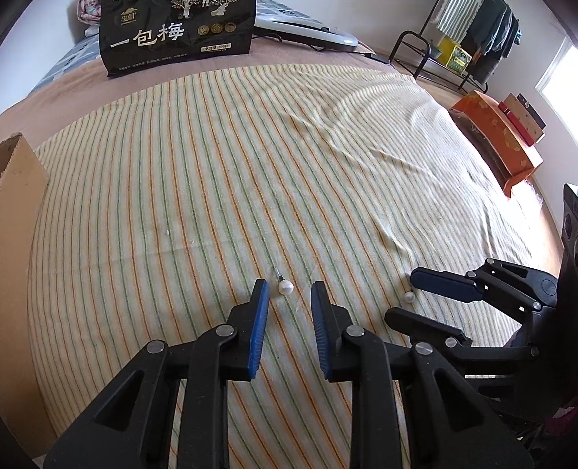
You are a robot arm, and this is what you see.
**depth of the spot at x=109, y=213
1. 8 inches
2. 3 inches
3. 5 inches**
3

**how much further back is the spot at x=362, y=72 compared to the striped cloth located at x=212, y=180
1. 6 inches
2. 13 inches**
1

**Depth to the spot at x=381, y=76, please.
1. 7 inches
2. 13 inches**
2

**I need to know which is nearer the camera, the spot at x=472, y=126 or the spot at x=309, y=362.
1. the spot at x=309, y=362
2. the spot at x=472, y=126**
1

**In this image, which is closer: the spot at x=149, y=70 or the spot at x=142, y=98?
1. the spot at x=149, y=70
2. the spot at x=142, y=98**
2

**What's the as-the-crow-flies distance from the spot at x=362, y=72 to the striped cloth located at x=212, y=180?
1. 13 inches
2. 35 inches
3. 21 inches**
1

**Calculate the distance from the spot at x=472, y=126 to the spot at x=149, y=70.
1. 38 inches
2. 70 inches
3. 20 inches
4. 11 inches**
2

